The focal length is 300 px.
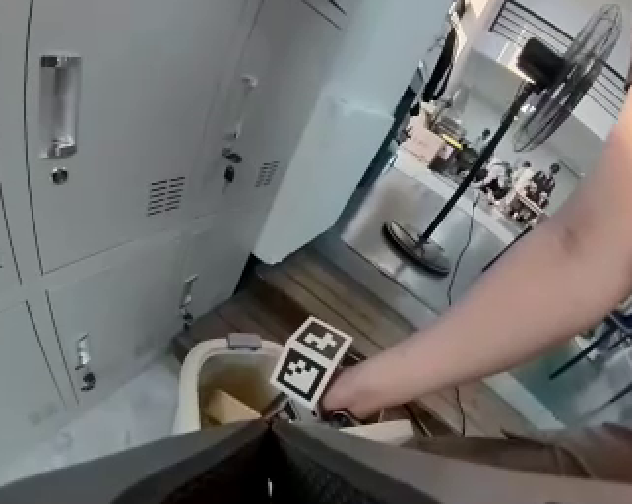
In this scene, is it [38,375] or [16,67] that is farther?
[38,375]

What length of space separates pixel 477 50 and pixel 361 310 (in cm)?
520.7

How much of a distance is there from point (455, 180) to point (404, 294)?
3581 millimetres

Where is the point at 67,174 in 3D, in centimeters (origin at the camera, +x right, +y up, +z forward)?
(-27.5, 9.7, 26.4)

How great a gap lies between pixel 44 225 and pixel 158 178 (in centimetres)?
17.6

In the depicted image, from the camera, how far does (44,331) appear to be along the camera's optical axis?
0.333m

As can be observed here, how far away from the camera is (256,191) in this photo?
0.690 metres

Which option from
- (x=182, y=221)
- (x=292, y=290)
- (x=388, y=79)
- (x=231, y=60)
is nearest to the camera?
(x=231, y=60)

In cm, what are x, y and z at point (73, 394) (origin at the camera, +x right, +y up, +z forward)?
(-52.4, -31.0, 47.3)

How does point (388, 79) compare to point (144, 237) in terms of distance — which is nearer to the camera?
point (144, 237)

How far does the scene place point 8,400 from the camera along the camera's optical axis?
309 mm

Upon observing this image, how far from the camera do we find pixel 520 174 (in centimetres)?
457.1

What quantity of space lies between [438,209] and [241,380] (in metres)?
2.291

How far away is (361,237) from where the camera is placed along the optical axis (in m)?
1.367

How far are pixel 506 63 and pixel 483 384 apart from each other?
5188 mm

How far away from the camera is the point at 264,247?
874mm

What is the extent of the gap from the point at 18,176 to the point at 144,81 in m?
0.176

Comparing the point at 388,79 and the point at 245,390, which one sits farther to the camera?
the point at 388,79

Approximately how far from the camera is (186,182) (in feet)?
1.500

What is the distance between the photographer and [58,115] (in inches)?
8.64

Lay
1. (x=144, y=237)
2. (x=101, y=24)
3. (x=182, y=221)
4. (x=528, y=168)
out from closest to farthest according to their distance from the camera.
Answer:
1. (x=101, y=24)
2. (x=144, y=237)
3. (x=182, y=221)
4. (x=528, y=168)

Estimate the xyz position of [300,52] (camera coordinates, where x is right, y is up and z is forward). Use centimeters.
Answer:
(-1.8, 36.6, 50.0)

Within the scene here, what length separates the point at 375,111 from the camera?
0.859m
